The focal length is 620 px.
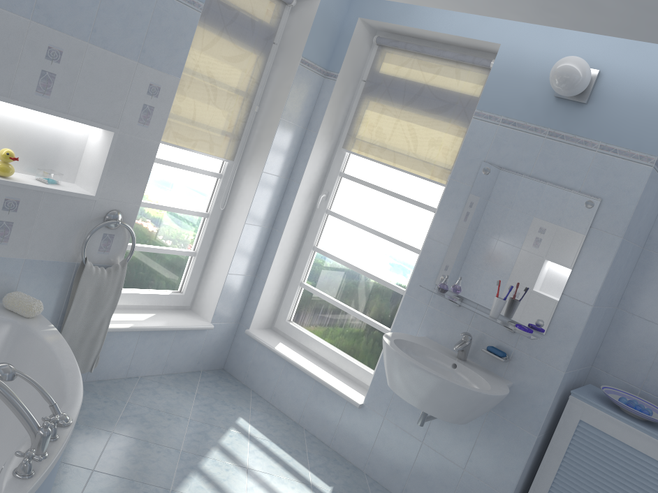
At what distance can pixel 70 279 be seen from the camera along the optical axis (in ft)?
9.94

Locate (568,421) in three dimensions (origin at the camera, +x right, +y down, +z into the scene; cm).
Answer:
(112, 82, 290)

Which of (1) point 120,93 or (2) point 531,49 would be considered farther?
(2) point 531,49

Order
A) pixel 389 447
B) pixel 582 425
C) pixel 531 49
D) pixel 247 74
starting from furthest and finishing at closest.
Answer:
1. pixel 247 74
2. pixel 389 447
3. pixel 531 49
4. pixel 582 425

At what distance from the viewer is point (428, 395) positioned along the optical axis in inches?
107

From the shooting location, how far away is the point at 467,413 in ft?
8.90

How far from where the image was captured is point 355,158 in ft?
12.8

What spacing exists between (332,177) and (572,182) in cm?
156

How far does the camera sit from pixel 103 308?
3.14m

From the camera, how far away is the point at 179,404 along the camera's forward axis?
344 cm

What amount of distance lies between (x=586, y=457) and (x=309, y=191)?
2.18 meters

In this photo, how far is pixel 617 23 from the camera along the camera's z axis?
7.58 ft

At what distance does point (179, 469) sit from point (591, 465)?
188 centimetres

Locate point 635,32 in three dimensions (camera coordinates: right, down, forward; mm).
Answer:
(1164, -814, 2334)

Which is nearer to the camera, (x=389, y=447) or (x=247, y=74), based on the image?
(x=389, y=447)

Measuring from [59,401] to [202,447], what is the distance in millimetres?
991

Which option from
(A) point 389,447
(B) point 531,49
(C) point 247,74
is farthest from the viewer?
(C) point 247,74

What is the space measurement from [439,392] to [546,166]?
47.5 inches

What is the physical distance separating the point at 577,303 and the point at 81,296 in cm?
235

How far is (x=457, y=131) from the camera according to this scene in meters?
3.47

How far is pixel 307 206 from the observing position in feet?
13.2

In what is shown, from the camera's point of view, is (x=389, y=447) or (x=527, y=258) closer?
(x=527, y=258)

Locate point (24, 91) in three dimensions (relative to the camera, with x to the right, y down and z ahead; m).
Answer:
(-1.25, -0.64, 2.55)
